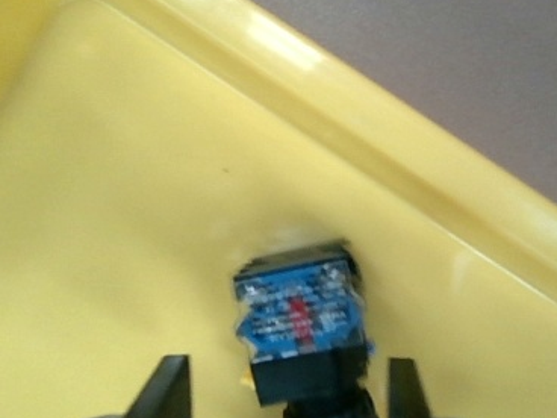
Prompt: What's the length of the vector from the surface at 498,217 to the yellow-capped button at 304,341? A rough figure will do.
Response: 63mm

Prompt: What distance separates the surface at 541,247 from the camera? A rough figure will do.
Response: About 154mm from the camera.

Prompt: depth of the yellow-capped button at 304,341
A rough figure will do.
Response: It's 165mm away.

